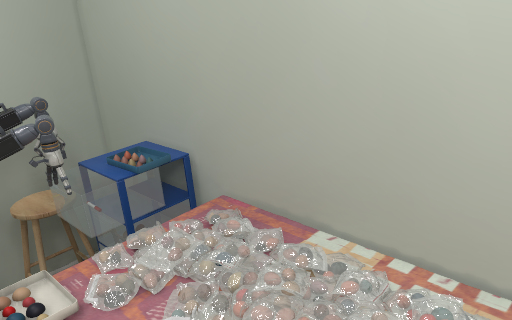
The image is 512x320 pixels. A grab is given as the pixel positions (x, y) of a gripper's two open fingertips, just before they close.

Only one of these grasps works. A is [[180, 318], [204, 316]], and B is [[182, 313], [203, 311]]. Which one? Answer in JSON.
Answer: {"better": "B", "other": "slips"}

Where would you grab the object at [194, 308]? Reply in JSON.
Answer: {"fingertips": [[182, 314], [203, 309]]}

